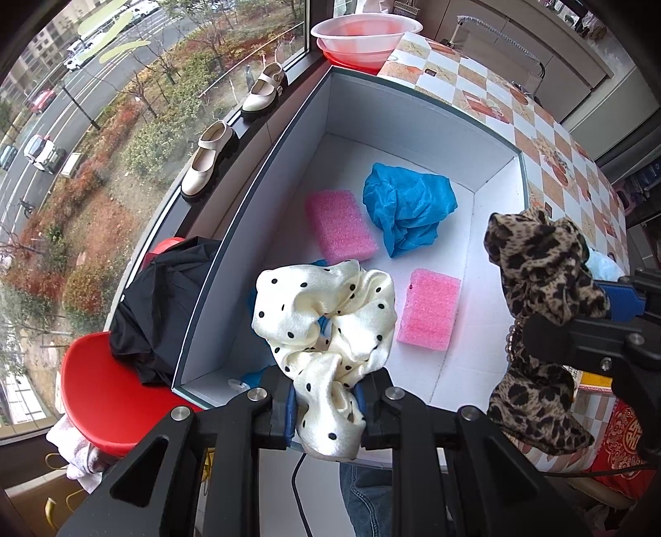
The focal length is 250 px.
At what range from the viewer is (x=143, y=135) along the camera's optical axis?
1175 mm

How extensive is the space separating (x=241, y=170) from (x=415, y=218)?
72.8cm

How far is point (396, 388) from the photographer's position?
82 mm

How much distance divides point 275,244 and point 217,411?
18.3cm

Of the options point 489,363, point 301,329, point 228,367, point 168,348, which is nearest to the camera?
point 301,329

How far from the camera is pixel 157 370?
0.382 m

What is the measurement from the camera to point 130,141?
1166 millimetres

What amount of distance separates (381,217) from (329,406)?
167mm

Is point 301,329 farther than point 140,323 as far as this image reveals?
No

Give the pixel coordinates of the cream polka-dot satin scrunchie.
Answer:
(326, 326)

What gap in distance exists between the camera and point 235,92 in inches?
49.11

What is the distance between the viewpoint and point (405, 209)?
197 millimetres

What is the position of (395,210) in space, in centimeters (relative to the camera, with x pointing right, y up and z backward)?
(5.8, 5.9, -19.7)

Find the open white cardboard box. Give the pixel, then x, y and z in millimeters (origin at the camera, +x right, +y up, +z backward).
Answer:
(475, 273), at (152, 9, -223)

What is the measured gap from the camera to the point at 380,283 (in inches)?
4.04

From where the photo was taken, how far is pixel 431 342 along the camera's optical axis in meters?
0.206

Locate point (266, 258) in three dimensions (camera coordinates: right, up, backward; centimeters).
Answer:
(-5.4, 2.2, -23.3)

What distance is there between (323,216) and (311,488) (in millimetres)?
1025

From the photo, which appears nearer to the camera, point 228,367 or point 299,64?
point 228,367
